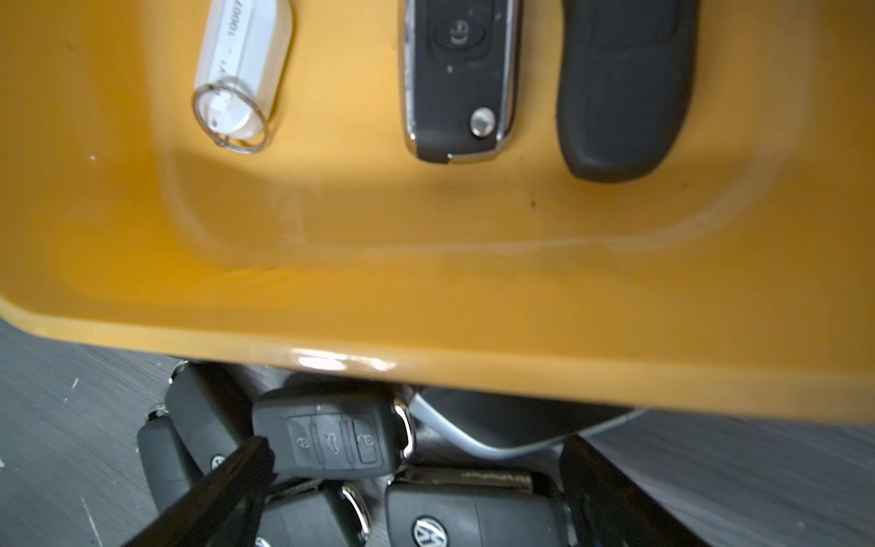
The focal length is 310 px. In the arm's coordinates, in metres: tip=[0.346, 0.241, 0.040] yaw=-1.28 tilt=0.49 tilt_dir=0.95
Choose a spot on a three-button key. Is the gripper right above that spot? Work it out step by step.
Three-button key: pixel (341, 441)
Going straight down, the gripper lands at: (437, 429)
Error right in the picture ~ -0.036 m
Error up in the picture ~ -0.009 m
Picture right, in the arm's axes = (cos(yaw), sin(yaw)) = (cos(-1.28), sin(-1.28)) = (0.287, -0.958)
Picture up, in the arm's axes = (-sin(yaw), cos(yaw)) = (0.958, 0.287)
Move = error right * picture right + error up * picture up = -0.036 * (0.287, -0.958) + (-0.009) * (0.958, 0.287) = (-0.019, 0.032) m
Target = tip + move = (0.346, 0.241) + (-0.019, 0.032) = (0.327, 0.273) m
Distance to move = sqrt((-0.019)**2 + 0.032**2) = 0.037 m
Lined up (within 0.02 m)? 0.037 >= 0.02, so no
